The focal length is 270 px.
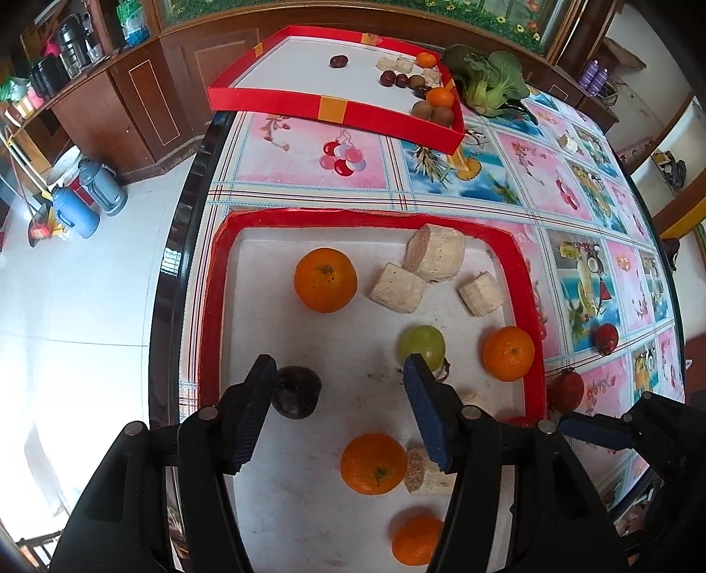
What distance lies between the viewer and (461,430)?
2.75 inches

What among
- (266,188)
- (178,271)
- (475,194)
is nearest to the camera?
(178,271)

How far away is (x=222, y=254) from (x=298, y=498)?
0.15 meters

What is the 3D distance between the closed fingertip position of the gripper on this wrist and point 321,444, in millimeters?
56

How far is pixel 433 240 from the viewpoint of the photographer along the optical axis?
15.3 centimetres

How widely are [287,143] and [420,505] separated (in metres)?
0.30

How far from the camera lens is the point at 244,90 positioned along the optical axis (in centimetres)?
19.7

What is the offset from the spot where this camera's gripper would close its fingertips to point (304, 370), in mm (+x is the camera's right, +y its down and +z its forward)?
(-18, 7, 3)

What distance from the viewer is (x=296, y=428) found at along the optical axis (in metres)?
0.14

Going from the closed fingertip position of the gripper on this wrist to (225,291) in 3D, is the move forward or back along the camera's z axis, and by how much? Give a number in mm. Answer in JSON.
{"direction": "forward", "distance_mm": 23}

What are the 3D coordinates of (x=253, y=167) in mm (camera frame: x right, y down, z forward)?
(-72, -100, 200)

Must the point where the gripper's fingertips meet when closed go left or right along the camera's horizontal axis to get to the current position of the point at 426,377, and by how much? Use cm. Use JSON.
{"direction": "right", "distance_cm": 3.3}

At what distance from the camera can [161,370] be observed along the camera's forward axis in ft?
0.49

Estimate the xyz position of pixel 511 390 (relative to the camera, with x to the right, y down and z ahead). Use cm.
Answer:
(12.5, 7.4, 15.9)

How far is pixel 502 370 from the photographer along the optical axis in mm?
142

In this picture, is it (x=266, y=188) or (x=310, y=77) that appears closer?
(x=266, y=188)

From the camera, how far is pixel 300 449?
0.14 meters

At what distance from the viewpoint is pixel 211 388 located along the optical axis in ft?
0.41

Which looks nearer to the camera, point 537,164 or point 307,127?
point 307,127

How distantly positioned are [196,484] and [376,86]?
37.2 centimetres

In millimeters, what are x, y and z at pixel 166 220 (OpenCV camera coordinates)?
(-795, -314, 1033)

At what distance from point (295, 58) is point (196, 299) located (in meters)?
0.35

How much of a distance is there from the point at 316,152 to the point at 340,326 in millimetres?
156

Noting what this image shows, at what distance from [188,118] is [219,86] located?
117.2cm

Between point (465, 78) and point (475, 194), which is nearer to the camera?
point (475, 194)

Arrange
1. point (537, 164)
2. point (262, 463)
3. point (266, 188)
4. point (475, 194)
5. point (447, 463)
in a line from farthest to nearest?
point (537, 164), point (475, 194), point (266, 188), point (262, 463), point (447, 463)

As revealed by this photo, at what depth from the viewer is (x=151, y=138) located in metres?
0.93
